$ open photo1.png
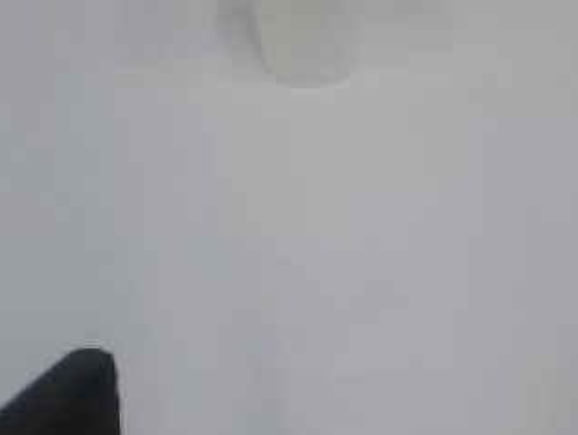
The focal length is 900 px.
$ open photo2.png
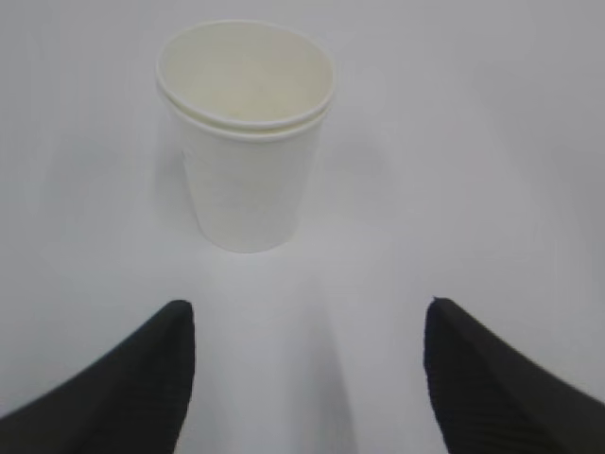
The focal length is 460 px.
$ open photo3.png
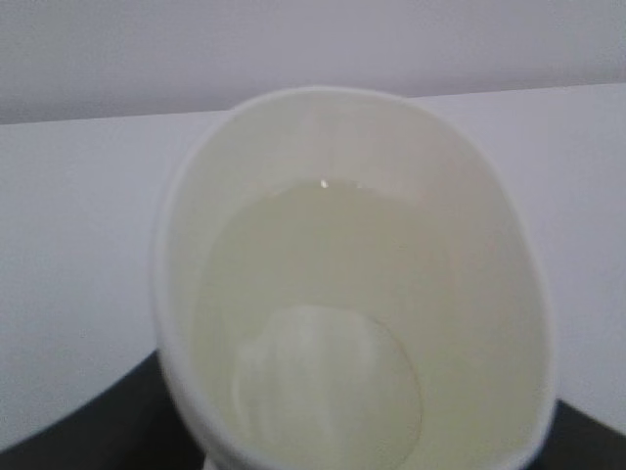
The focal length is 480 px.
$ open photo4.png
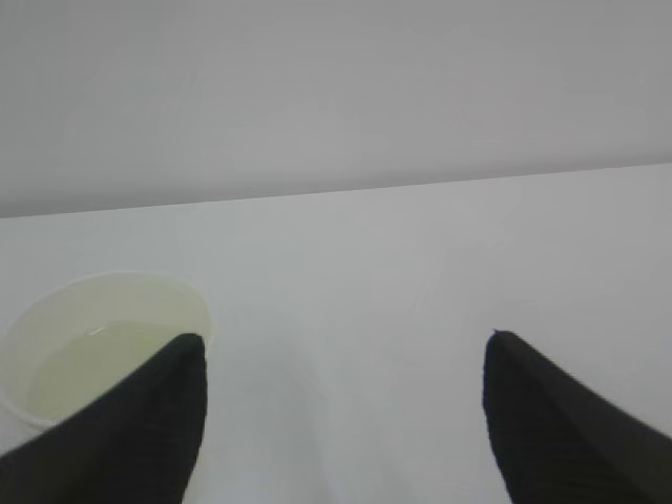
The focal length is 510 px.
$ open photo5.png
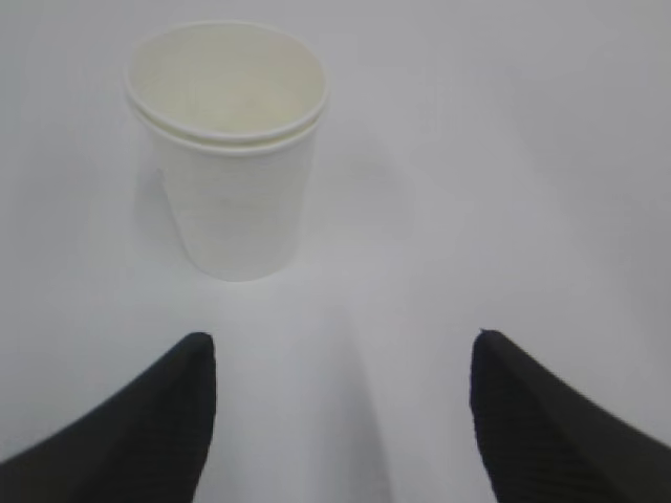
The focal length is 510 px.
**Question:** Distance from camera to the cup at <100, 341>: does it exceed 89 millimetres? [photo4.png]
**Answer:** Yep.

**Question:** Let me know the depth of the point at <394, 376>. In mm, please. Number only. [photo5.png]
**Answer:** 197

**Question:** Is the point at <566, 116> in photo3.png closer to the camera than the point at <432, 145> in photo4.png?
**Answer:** Yep.

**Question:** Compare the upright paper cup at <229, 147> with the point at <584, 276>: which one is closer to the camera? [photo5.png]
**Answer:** upright paper cup at <229, 147>

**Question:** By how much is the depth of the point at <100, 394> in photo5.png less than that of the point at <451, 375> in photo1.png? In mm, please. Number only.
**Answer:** 196

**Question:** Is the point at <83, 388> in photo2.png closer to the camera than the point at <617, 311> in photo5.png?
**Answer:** Yep.

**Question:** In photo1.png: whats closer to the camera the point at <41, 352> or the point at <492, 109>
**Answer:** point at <41, 352>

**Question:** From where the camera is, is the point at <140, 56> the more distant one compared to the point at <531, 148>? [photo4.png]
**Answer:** Nope.

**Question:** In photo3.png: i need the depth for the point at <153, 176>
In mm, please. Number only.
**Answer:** 251

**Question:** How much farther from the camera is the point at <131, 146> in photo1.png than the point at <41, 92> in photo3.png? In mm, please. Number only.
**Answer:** 157

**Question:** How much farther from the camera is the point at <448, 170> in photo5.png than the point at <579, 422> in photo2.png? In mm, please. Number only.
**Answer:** 215

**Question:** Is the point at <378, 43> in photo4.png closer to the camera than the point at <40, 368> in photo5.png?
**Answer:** Nope.

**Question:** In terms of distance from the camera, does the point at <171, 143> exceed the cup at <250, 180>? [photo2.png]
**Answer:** Yep.

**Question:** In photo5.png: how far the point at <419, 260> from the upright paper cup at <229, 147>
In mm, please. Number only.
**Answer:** 112

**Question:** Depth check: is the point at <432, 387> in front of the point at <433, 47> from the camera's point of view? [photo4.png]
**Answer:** Yep.

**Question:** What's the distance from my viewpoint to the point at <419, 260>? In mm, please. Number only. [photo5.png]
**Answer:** 238

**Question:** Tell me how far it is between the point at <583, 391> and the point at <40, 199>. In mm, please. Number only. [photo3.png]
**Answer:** 244

